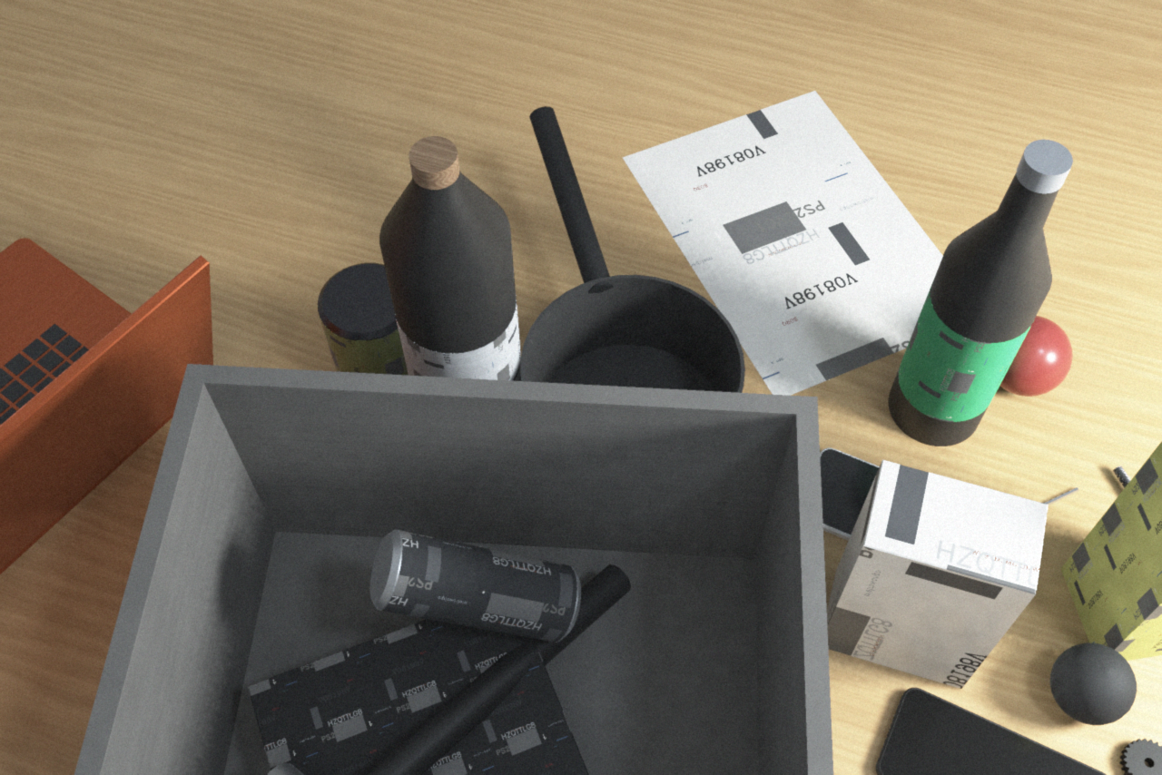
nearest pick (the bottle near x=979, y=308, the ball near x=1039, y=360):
the bottle
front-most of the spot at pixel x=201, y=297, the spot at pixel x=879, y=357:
the spot at pixel x=201, y=297
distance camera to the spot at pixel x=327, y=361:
1.061 m
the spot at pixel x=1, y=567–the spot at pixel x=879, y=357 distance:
0.722 m
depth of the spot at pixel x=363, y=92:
1.230 m
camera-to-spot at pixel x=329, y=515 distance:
0.942 m
